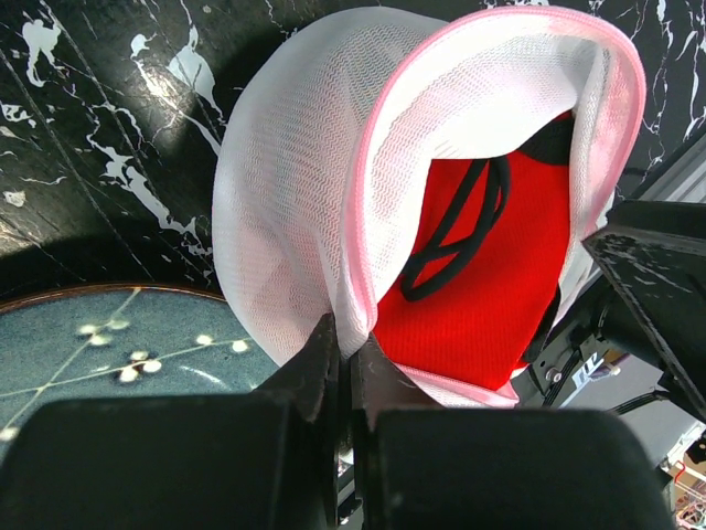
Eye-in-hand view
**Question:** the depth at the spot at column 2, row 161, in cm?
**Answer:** 14.9 centimeters

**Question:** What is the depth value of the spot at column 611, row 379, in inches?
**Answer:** 18.0 inches

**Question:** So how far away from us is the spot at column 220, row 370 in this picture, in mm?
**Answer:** 210 millimeters

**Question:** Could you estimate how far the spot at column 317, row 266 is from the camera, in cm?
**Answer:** 12.8 centimeters

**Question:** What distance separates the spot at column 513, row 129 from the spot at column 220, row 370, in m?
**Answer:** 0.167 meters

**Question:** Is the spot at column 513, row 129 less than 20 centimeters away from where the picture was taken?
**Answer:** Yes

